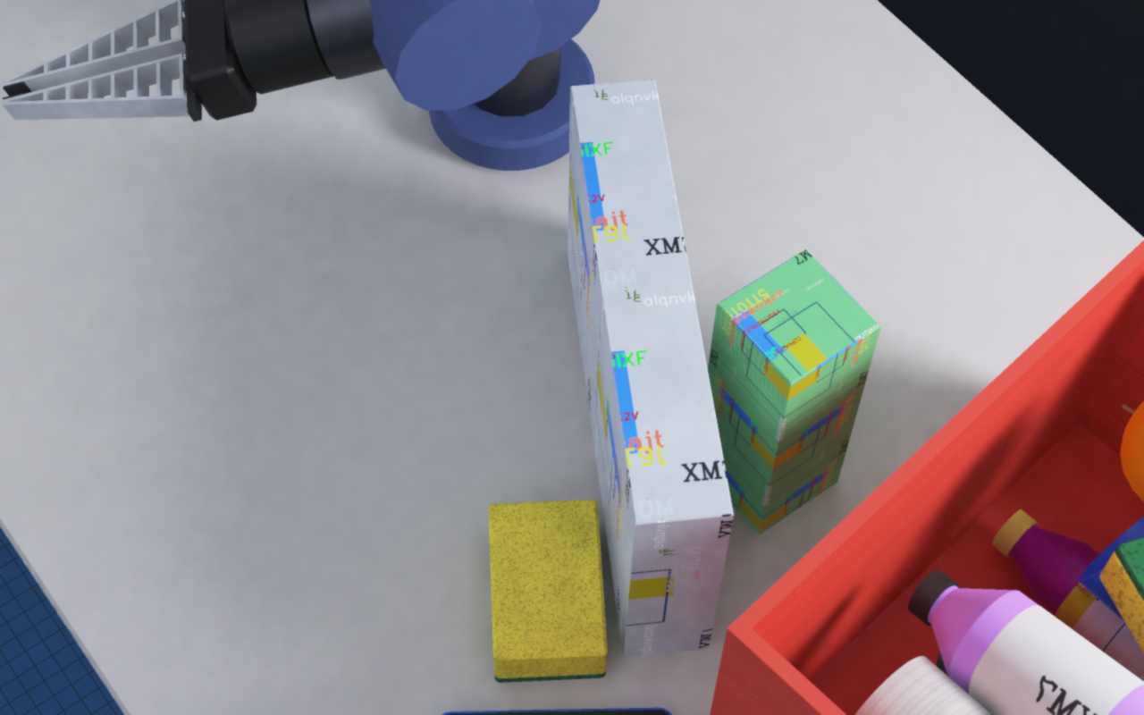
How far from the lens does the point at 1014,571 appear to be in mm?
1224

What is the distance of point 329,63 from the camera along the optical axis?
1.13 m

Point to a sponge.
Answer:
(547, 591)

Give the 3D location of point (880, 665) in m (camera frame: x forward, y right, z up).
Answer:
(1.187, 0.198, -0.198)

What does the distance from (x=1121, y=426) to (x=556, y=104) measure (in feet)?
1.55

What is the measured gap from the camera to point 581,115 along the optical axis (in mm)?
1187

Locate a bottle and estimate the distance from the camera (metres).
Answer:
(1021, 654), 1.005 metres

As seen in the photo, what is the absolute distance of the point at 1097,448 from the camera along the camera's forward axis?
1.27 meters

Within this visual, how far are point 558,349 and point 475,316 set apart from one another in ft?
0.21

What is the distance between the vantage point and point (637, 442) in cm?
105.9

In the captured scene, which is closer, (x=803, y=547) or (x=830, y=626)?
(x=830, y=626)

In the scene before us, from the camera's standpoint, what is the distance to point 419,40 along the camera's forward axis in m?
1.09

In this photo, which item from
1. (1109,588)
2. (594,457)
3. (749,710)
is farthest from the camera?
(594,457)

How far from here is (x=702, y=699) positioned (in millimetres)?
1177

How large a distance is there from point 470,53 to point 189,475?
1.178 feet

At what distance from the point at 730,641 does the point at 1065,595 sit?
303 mm

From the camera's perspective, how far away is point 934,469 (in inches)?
41.02

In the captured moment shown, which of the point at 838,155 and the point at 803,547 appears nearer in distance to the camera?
the point at 803,547

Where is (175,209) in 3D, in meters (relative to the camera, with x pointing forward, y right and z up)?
(1.378, -0.295, 0.110)
